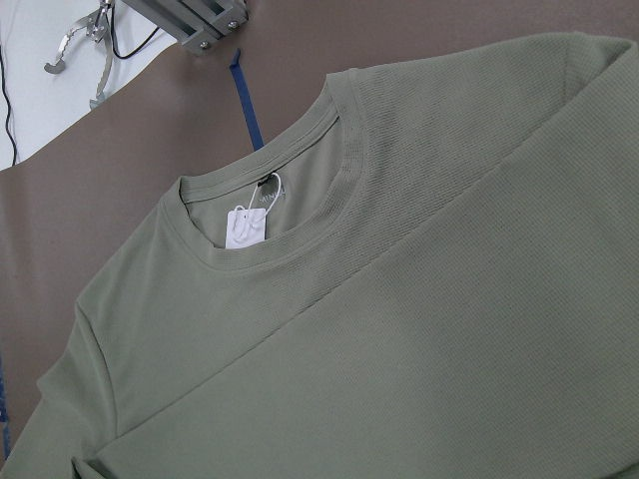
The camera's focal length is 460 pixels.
Could you estimate how far point <244, 71> is from the camera? About 41.0 cm
Has point <538, 43> got more than 20 cm of space between it and the camera? Yep
please estimate depth for point <19, 44> About 78.3 cm
Can you see whether point <144, 27> or point <619, 54> is farther from the camera? Point <144, 27>
the depth at point <412, 425>? About 30.3 cm
Depth to point <270, 136>, please. About 38.9 cm
